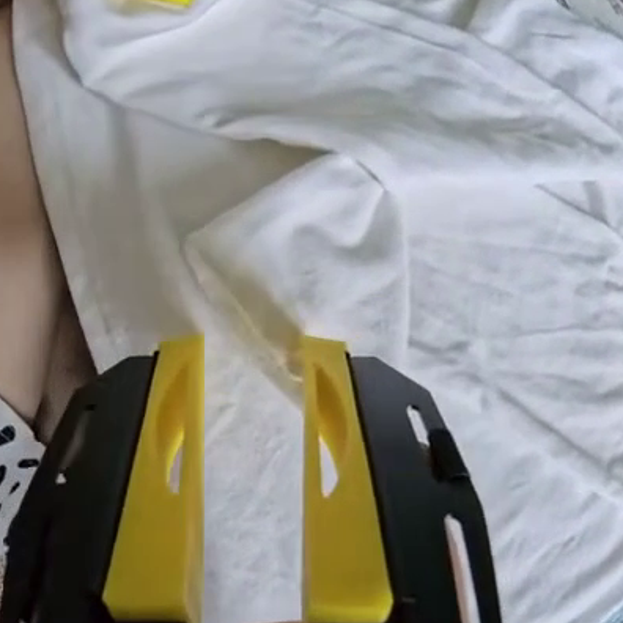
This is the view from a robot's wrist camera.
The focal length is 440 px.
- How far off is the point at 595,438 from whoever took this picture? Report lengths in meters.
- 0.344 meters, roughly.
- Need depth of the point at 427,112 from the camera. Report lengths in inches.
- It's 13.2 inches away.
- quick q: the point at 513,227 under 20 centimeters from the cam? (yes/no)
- No
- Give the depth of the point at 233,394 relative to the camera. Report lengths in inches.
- Close to 9.6 inches.
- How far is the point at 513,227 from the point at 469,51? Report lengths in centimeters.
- Just about 17.9 centimeters.
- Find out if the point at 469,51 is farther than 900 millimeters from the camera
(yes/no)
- No
